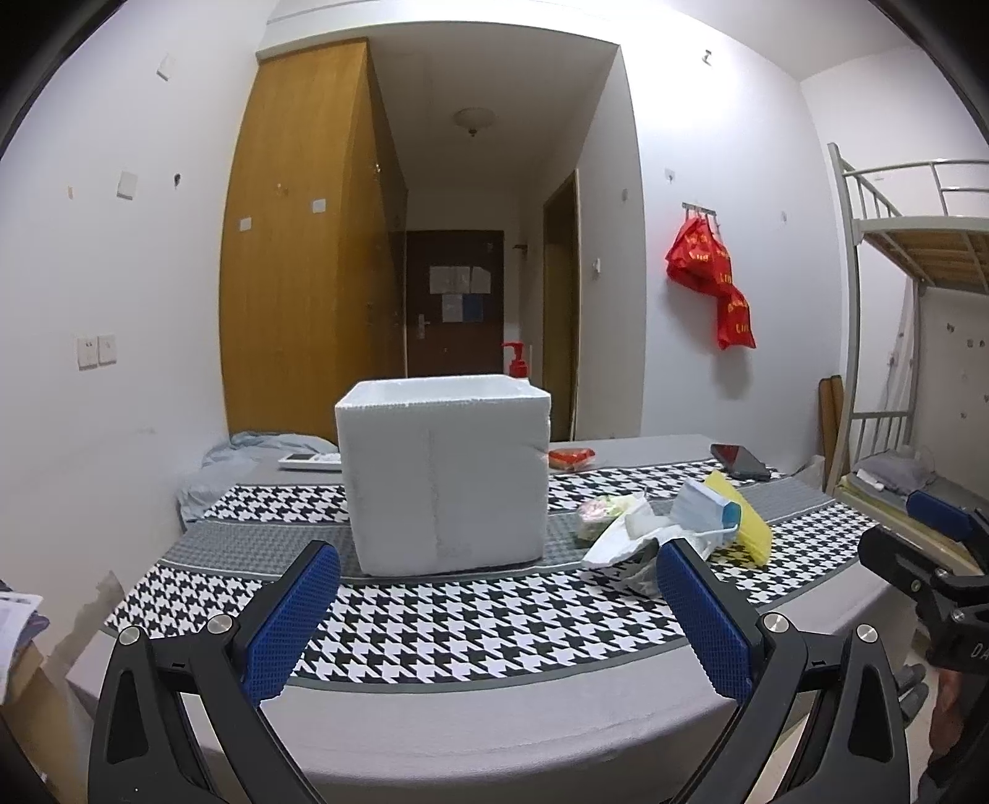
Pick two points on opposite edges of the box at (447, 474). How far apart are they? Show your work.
True size ~ 17.6 cm
Edge pixels: (343, 480), (548, 469)
Size in pixels = sqrt((548 - 343)**2 + (480 - 469)**2) = 205 px
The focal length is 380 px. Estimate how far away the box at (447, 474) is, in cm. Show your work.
Depth = focal length * true size / size in pixels = 380 * 17.6 / 205 = 32.6 cm
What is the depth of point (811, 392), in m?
1.698
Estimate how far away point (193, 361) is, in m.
1.143
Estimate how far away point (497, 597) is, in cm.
30.8
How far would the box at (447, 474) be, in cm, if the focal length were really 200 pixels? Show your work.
Depth = focal length * true size / size in pixels = 200 * 17.6 / 205 = 17.2 cm
